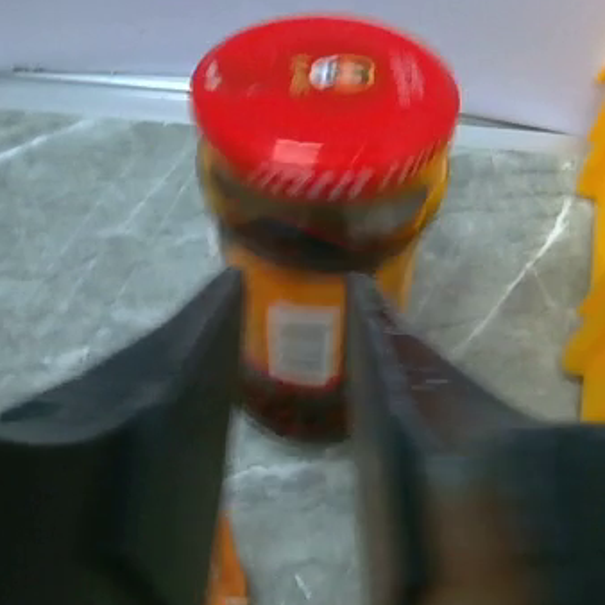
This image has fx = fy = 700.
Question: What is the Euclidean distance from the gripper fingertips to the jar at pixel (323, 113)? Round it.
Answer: The straight-line distance between the gripper tips and the jar at pixel (323, 113) is 0.04 m.

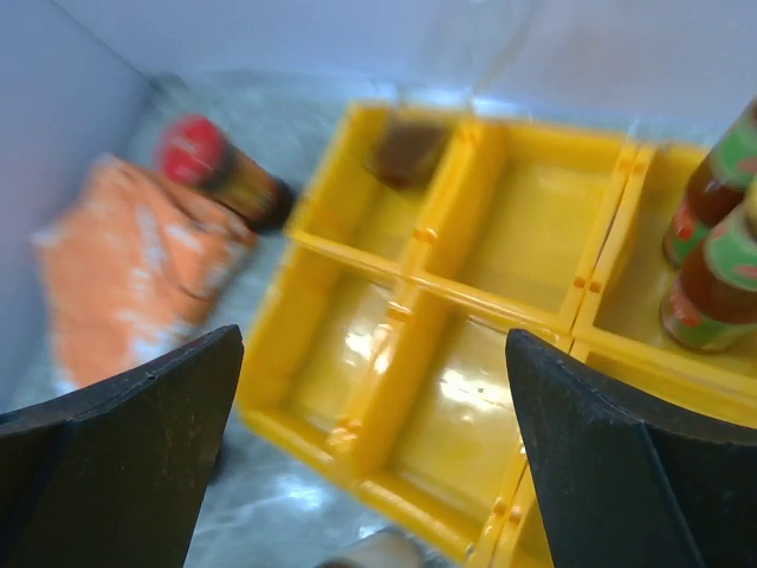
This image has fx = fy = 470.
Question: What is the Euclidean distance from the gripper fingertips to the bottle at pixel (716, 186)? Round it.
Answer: The straight-line distance between the gripper tips and the bottle at pixel (716, 186) is 0.22 m.

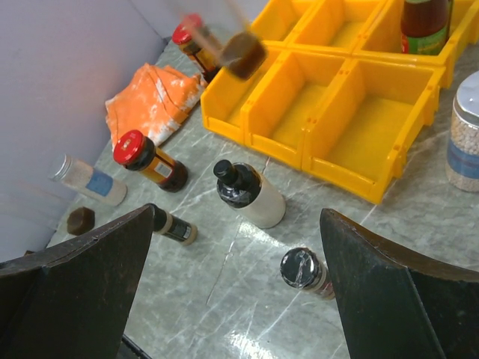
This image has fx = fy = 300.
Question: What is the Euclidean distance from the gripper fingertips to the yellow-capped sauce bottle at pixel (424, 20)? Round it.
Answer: The straight-line distance between the gripper tips and the yellow-capped sauce bottle at pixel (424, 20) is 0.37 m.

